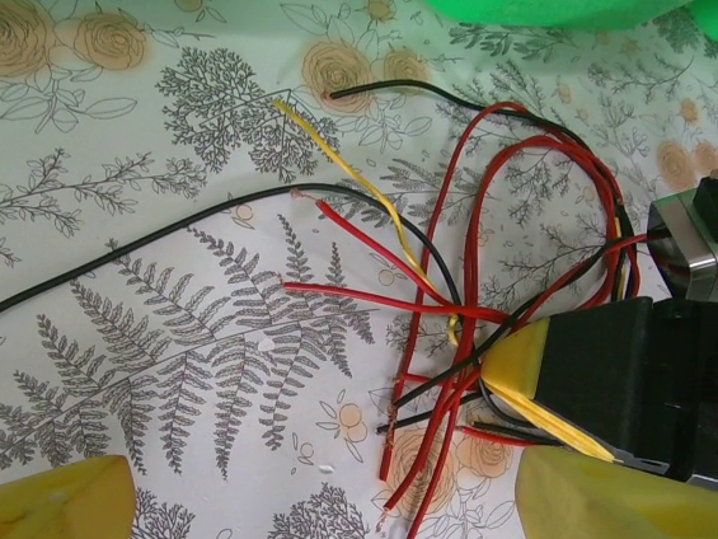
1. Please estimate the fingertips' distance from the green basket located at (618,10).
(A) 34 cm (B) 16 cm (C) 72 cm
A
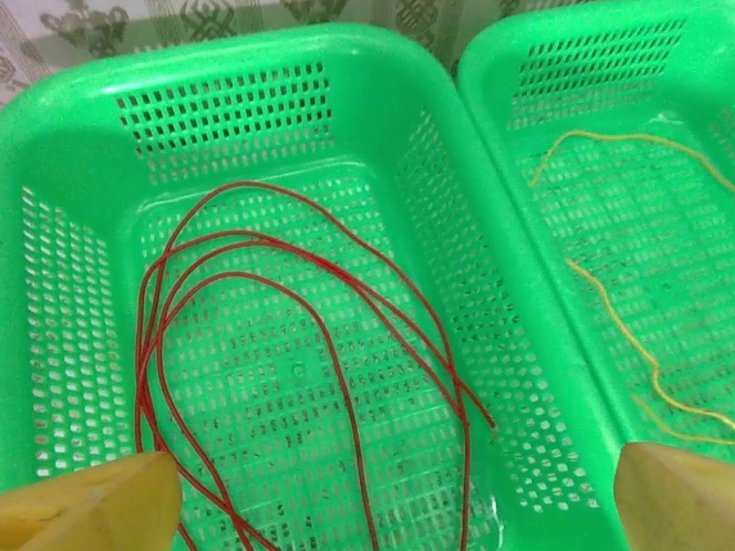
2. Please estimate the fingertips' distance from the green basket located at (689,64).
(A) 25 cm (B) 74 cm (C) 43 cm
C
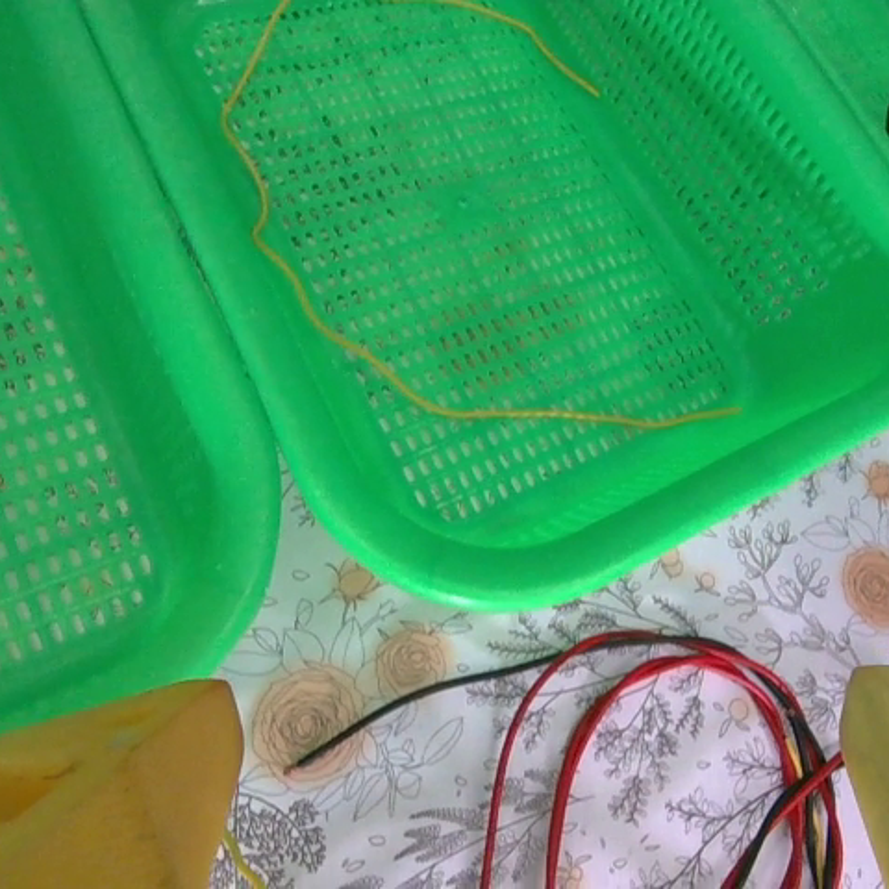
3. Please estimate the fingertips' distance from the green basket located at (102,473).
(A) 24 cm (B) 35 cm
A
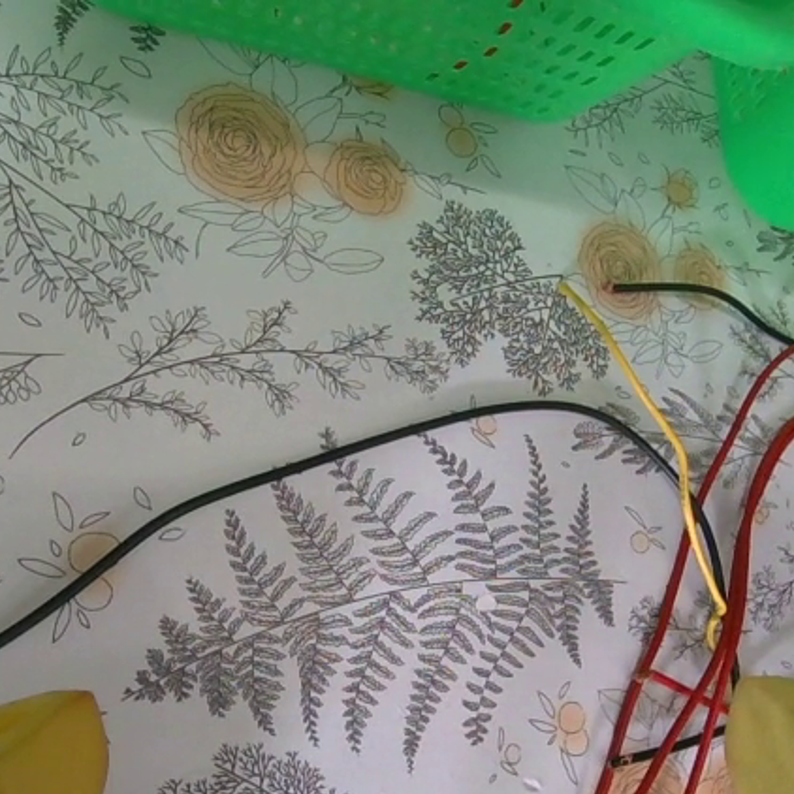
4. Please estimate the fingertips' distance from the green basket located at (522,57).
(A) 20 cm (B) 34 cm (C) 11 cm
A
